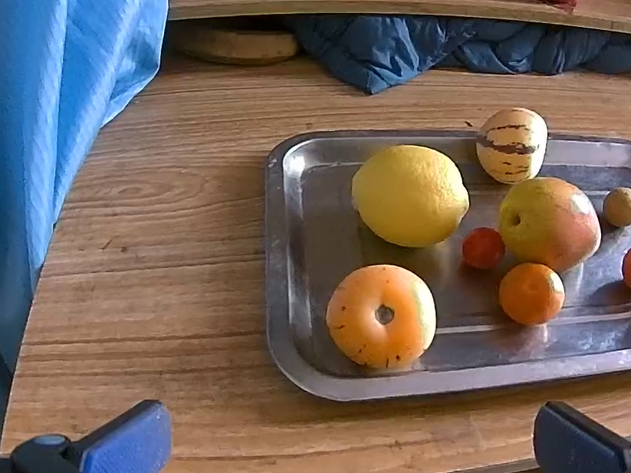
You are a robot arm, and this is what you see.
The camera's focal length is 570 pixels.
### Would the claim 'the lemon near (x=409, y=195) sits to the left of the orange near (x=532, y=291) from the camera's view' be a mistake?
no

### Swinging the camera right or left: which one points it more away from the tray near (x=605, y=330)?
left

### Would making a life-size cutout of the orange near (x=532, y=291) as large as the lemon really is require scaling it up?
yes

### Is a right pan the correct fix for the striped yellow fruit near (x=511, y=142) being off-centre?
yes

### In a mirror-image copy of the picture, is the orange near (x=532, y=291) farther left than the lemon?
yes

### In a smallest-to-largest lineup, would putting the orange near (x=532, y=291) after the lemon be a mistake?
yes

